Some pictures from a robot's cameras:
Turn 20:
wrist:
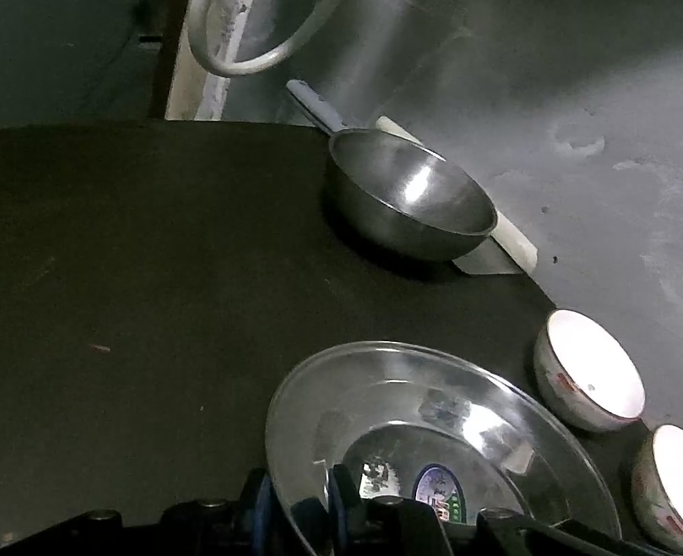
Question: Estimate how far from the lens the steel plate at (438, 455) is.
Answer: About 218mm.

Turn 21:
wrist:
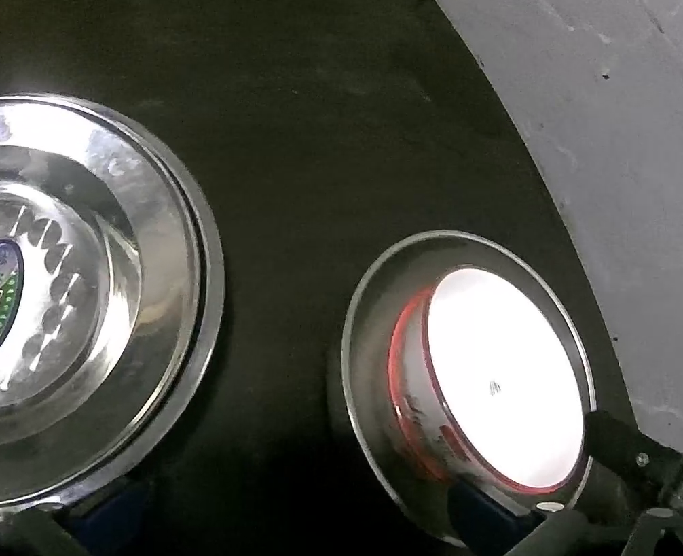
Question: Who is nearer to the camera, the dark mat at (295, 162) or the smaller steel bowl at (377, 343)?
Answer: That would be the smaller steel bowl.

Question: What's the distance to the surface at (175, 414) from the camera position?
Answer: It's roughly 154mm from the lens.

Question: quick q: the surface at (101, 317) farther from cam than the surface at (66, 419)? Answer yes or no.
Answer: yes

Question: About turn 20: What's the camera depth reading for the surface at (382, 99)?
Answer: Maybe 565mm.

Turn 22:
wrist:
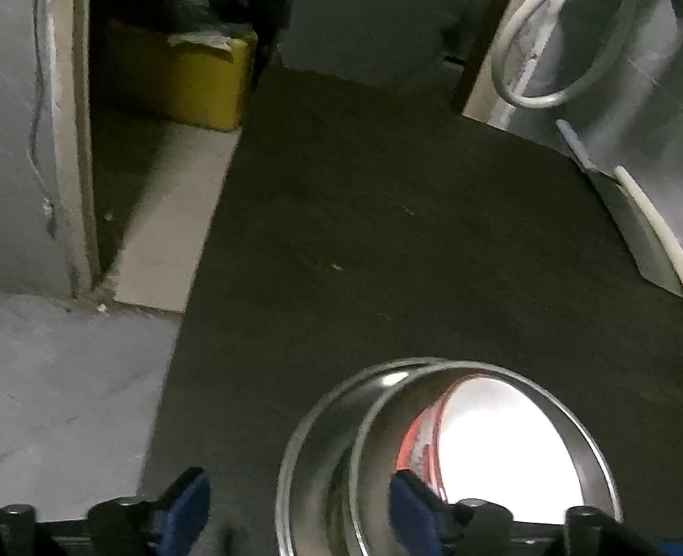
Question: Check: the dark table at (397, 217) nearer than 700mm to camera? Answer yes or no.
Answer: yes

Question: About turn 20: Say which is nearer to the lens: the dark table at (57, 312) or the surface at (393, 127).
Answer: The dark table at (57, 312) sits closer.

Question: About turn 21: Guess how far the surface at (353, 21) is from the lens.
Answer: 350mm from the camera.

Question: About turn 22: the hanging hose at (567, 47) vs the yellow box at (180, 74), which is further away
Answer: The yellow box lies farther out.

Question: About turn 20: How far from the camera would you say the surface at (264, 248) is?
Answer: About 318mm.

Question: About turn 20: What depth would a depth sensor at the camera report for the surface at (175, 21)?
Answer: Roughly 651mm from the viewpoint.

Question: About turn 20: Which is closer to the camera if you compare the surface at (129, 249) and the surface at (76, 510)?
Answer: That's the surface at (76, 510).

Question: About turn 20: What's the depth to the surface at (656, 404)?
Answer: Depth: 338mm.

